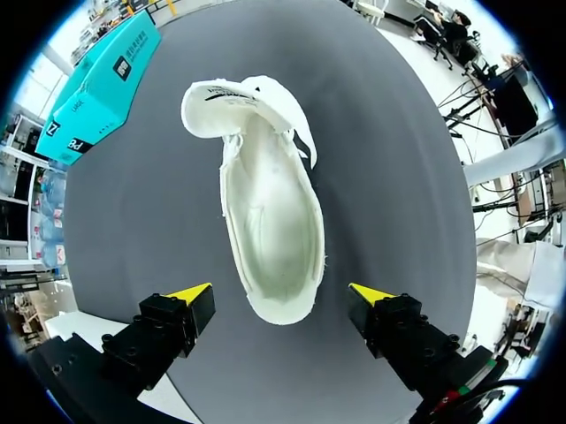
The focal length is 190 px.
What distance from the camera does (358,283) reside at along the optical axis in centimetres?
22.6

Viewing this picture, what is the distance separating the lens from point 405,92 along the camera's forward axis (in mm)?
257

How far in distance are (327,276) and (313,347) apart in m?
0.113

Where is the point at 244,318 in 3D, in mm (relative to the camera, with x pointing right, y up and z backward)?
(-49, -137, -221)

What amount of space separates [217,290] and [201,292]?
15.4cm

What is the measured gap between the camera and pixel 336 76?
25.6cm

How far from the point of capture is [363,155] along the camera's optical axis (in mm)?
241

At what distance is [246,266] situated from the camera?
148 mm

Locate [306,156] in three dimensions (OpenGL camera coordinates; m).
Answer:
(0.032, 0.077, -0.232)

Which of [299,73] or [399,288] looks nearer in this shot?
[399,288]

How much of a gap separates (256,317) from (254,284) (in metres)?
0.114

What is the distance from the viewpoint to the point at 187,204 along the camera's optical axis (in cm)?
23.5

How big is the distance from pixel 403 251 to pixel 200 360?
35.9cm

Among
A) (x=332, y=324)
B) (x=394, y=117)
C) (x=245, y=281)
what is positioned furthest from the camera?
(x=394, y=117)

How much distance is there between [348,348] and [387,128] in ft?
1.159

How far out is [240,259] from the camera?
14.9cm

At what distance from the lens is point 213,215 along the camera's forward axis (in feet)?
0.767

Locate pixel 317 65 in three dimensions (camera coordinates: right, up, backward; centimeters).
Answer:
(6.6, 28.0, -25.8)

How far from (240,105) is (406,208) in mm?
256

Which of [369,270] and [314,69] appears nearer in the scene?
[369,270]

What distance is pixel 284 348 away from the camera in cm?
21.7

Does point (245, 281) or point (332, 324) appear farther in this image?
point (332, 324)

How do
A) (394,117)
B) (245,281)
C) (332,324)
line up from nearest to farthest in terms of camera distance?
(245,281)
(332,324)
(394,117)
